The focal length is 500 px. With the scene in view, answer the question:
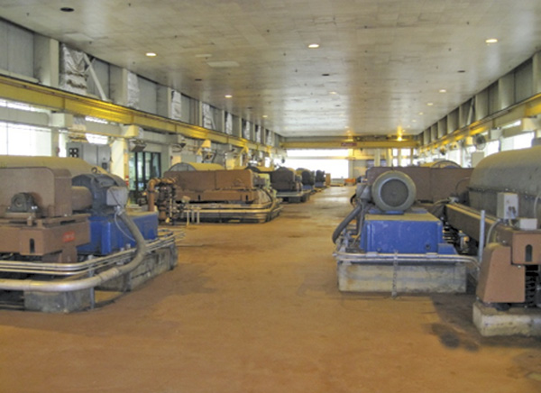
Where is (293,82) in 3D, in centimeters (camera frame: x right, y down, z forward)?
(88, -437, 1908)

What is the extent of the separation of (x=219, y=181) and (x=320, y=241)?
5.31m

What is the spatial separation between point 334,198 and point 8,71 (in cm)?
2034

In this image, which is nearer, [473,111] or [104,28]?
[104,28]

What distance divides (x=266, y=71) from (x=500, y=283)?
1386cm

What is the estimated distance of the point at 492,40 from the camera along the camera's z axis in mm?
13289

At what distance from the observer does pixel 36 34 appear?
41.2 feet

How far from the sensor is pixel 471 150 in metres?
25.3

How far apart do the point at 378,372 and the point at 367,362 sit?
0.20 meters

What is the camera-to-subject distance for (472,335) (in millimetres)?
4531

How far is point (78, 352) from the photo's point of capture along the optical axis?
420 centimetres

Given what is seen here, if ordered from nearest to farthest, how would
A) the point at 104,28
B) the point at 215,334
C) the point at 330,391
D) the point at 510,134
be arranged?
1. the point at 330,391
2. the point at 215,334
3. the point at 104,28
4. the point at 510,134

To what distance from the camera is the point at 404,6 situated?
33.8 feet

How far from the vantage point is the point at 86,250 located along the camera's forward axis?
6.57 m

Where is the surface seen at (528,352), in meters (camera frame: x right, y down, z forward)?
(2.12, 1.28, 4.08)

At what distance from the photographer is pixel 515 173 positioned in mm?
6016

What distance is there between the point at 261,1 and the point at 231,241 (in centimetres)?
511

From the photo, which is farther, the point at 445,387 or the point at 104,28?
the point at 104,28

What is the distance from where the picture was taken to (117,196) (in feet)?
20.7

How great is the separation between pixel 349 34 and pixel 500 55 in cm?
581

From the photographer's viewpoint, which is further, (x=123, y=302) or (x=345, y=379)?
(x=123, y=302)

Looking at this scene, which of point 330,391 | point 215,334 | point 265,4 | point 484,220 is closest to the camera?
point 330,391

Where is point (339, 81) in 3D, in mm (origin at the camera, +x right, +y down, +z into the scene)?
(2610, -4350, 18828)
